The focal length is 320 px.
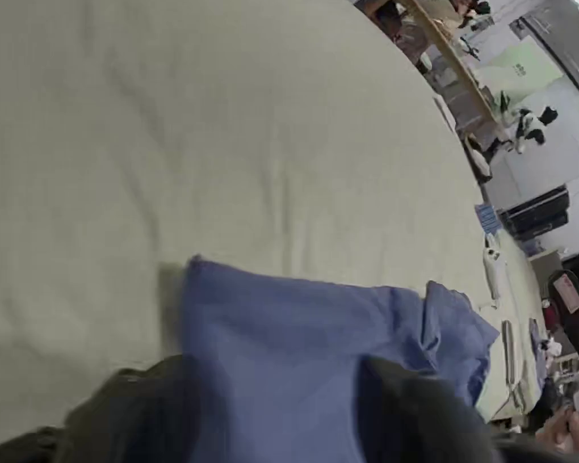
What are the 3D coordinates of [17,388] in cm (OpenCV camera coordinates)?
(-11.4, 6.9, 9.4)

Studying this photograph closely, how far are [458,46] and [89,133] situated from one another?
4.880m

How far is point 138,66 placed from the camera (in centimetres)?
19.9

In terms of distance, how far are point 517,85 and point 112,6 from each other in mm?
5610

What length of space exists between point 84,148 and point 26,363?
11.7 cm

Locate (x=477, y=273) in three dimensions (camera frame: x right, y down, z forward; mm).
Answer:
(409, 95, 628)

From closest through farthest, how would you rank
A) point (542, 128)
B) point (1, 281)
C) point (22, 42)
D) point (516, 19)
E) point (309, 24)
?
point (1, 281)
point (22, 42)
point (309, 24)
point (542, 128)
point (516, 19)

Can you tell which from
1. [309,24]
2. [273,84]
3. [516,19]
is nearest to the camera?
[273,84]

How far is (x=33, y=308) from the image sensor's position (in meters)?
0.112

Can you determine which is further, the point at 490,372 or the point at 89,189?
the point at 490,372

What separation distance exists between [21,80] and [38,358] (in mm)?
154

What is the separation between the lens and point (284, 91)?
326mm

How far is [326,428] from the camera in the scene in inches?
7.70

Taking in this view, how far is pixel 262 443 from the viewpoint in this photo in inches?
6.28

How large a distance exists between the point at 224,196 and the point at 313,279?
94 millimetres

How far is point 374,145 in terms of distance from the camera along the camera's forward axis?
17.59 inches

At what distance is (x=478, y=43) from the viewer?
508.1cm

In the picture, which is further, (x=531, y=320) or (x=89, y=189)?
(x=531, y=320)

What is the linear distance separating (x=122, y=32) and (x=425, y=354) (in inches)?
15.56

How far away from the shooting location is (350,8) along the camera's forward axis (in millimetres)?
805

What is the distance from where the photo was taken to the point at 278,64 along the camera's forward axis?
344 millimetres

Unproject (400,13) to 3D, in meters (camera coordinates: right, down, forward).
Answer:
(0.862, -1.628, 1.991)
